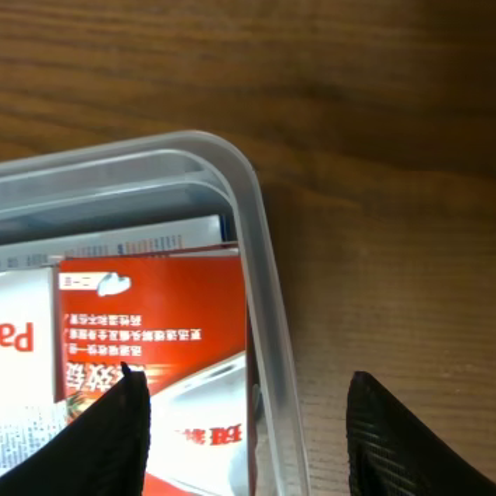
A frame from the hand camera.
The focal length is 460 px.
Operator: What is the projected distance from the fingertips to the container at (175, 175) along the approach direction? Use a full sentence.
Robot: In the gripper's forward direction, the gap from the tips to the container measures 5.6 in.
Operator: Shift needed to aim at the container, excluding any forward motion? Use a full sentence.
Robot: The lateral and vertical move bringing the gripper in line with the container is 1.4 in to the left and 0.3 in up.
